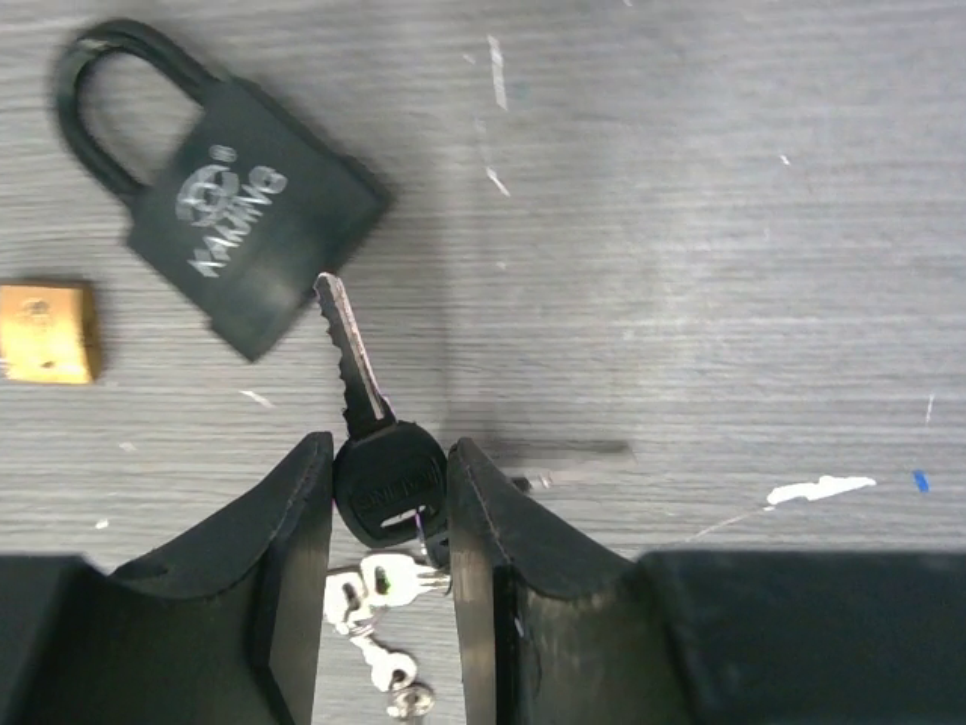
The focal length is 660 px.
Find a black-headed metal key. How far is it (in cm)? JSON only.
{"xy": [388, 461], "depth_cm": 14.4}
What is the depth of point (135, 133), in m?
0.179
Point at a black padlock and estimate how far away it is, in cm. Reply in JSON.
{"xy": [260, 207], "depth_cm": 15.5}
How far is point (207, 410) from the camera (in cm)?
20.4
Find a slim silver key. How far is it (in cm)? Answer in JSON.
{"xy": [397, 577], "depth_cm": 21.4}
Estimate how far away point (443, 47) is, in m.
0.164
